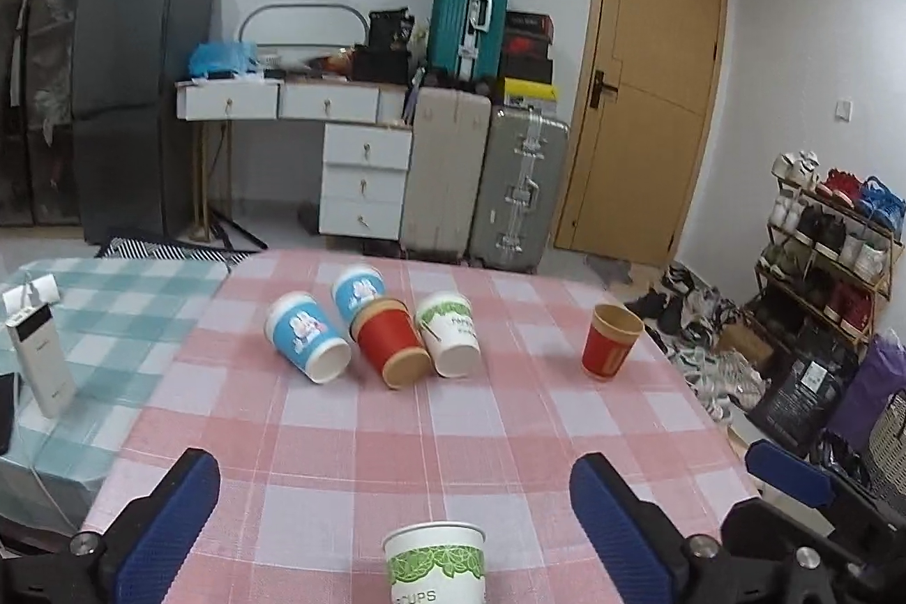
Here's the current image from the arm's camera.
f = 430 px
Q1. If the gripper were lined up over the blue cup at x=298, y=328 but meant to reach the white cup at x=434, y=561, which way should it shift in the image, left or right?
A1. right

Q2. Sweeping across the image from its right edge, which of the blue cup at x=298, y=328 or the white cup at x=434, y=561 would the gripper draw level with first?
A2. the white cup

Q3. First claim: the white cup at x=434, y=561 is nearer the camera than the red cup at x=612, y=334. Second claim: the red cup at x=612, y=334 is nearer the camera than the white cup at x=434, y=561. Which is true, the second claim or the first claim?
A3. the first claim

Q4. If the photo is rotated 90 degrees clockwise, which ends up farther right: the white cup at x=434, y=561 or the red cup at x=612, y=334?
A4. the red cup

